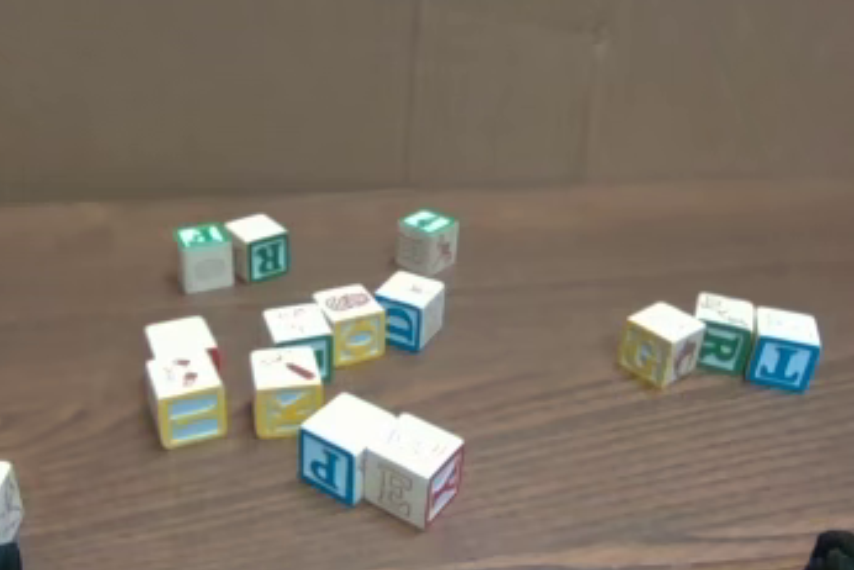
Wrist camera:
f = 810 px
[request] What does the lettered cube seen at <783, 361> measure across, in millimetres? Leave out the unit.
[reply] 31
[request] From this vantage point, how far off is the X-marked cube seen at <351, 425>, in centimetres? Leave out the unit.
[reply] 33.7
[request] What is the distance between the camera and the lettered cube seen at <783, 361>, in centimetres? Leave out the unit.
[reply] 41.6
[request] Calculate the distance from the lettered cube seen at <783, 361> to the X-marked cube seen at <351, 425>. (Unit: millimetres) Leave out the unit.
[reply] 237
